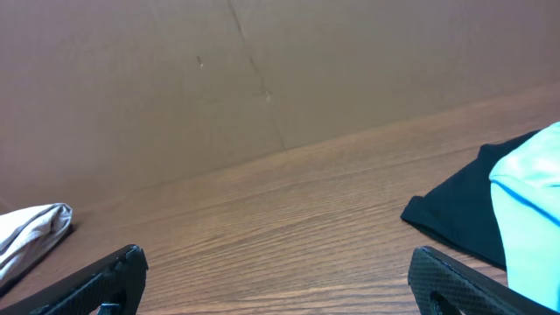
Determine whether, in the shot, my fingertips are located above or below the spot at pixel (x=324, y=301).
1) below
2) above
2) above
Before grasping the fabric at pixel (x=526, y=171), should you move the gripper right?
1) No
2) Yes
2) Yes
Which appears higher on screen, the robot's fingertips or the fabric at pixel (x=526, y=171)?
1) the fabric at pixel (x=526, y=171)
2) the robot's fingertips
1) the fabric at pixel (x=526, y=171)
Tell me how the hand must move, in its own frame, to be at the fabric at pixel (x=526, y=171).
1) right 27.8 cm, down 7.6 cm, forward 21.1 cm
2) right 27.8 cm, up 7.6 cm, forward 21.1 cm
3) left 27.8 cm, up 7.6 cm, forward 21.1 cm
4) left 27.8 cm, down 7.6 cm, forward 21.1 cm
1) right 27.8 cm, down 7.6 cm, forward 21.1 cm
